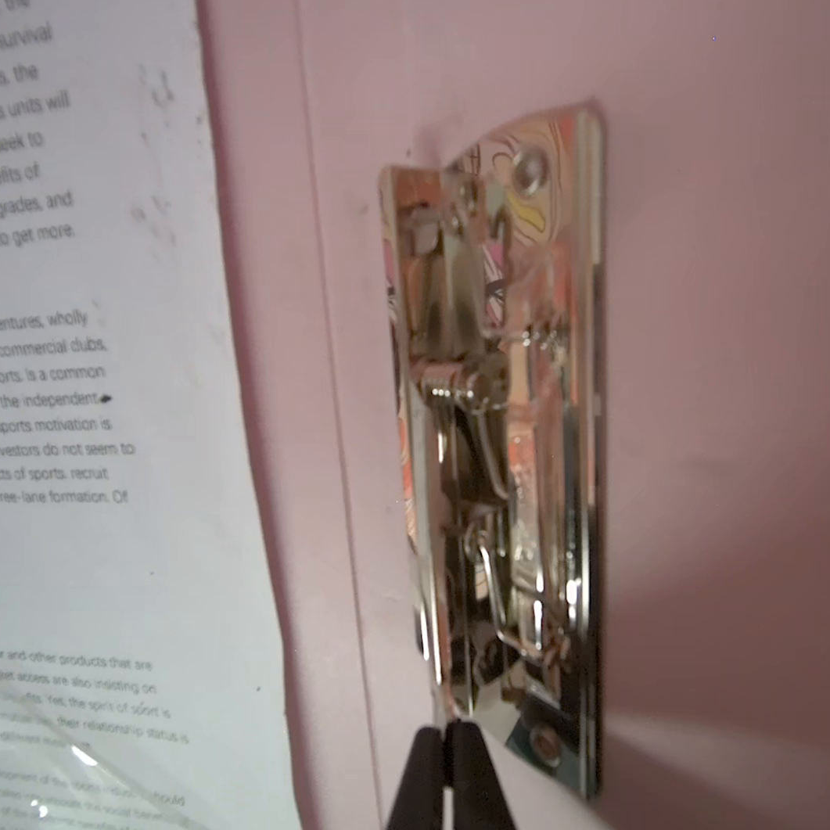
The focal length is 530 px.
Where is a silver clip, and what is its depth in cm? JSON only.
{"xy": [508, 440], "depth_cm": 8.9}
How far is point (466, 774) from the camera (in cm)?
7.8
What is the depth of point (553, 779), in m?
0.10
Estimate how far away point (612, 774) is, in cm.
9.9
